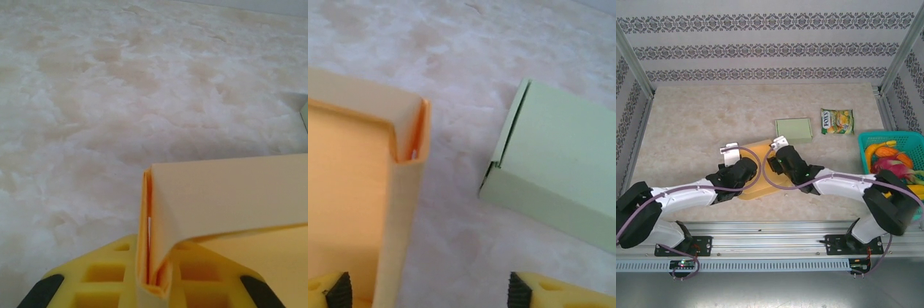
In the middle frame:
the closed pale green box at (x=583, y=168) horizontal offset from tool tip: 11 centimetres right
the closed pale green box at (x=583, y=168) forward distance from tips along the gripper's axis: 12 centimetres
